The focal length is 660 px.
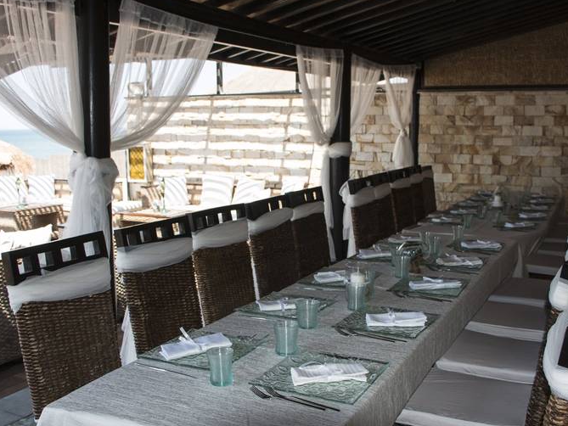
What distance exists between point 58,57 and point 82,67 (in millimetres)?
147

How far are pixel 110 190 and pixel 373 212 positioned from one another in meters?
2.02

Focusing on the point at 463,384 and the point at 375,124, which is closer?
the point at 463,384

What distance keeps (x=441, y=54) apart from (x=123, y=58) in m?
5.65

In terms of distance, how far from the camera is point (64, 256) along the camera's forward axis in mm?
2604

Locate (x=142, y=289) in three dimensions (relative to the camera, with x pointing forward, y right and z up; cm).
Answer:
(263, -57, -31)

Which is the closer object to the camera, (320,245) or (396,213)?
(320,245)

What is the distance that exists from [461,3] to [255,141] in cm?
423

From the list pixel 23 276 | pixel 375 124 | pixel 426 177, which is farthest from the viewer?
pixel 375 124

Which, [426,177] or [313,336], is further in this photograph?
[426,177]

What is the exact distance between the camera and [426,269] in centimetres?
322

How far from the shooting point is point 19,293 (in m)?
2.07

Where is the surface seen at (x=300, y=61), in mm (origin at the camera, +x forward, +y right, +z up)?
(6094, 157, 1401)

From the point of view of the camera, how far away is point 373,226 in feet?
16.1

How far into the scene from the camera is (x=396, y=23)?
649 cm

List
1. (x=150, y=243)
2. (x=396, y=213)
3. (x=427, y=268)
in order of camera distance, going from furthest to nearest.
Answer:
(x=396, y=213)
(x=427, y=268)
(x=150, y=243)

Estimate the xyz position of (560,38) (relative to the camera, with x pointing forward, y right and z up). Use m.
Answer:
(8.01, 3.35, 2.11)

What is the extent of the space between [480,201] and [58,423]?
5148 mm

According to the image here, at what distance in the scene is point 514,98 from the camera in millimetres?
8244

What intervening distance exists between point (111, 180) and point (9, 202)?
5862mm

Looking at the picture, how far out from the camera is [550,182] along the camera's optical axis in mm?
8159

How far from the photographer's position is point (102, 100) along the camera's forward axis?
3.85 m

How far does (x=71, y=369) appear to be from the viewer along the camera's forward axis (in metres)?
2.19
